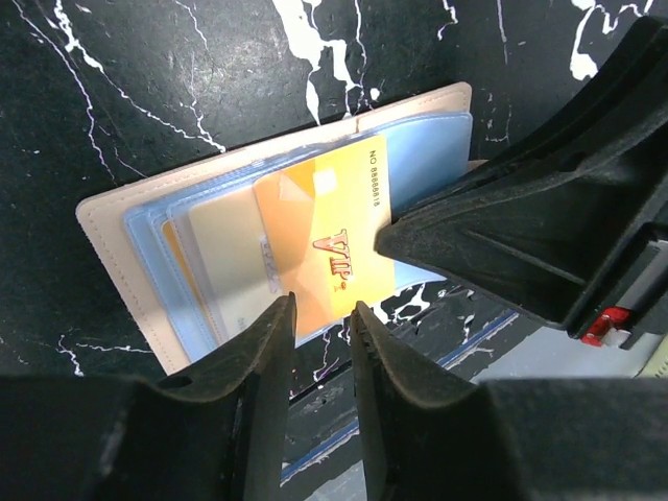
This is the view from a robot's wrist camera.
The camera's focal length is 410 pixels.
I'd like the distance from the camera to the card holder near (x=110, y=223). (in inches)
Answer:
About 5.1 inches.
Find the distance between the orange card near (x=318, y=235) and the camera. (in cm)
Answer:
About 16.6 centimetres.
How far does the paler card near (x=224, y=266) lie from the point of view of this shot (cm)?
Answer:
About 15.3 centimetres.
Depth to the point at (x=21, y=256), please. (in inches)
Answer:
About 5.0 inches.
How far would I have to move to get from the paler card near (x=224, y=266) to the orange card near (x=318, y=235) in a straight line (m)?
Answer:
About 0.039 metres.
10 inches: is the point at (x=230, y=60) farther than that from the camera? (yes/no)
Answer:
No.
